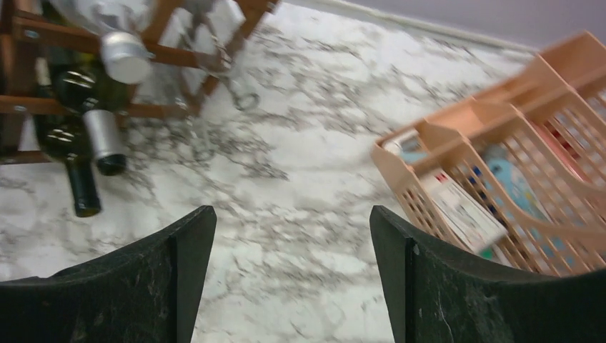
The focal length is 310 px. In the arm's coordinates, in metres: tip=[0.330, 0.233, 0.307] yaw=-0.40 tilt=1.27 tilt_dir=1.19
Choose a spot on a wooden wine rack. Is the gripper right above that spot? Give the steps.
Wooden wine rack: at (28, 32)
Spot straight below the gripper: (314, 271)
Gap right in the picture ~ -0.251 m
Gap up in the picture ~ 0.188 m
Picture right, in the arm's axes = (cos(yaw), sin(yaw)) = (cos(-0.40), sin(-0.40)) = (0.921, -0.389)
Picture up, in the arm's axes = (-sin(yaw), cos(yaw)) = (0.389, 0.921)
Move = gap right * picture right + gap up * picture up = -0.251 * (0.921, -0.389) + 0.188 * (0.389, 0.921) = (-0.158, 0.271) m
New position = tip + move = (0.330, 0.233) + (-0.158, 0.271) = (0.172, 0.504) m
Length of the move = sqrt((-0.158)**2 + 0.271**2) = 0.314 m
Lined up (within 0.02 m)? 0.314 >= 0.02, so no
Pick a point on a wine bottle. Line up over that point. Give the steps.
Wine bottle: at (61, 136)
Spot straight below the gripper: (314, 271)
Gap right in the picture ~ -0.315 m
Gap up in the picture ~ 0.155 m
Picture right, in the arm's axes = (cos(yaw), sin(yaw)) = (cos(-0.40), sin(-0.40)) = (0.921, -0.389)
Picture up, in the arm's axes = (-sin(yaw), cos(yaw)) = (0.389, 0.921)
Move = gap right * picture right + gap up * picture up = -0.315 * (0.921, -0.389) + 0.155 * (0.389, 0.921) = (-0.230, 0.265) m
New position = tip + move = (0.330, 0.233) + (-0.230, 0.265) = (0.100, 0.498) m
Length of the move = sqrt((-0.230)**2 + 0.265**2) = 0.351 m
Lined up before moving (within 0.02 m)? 0.351 >= 0.02, so no
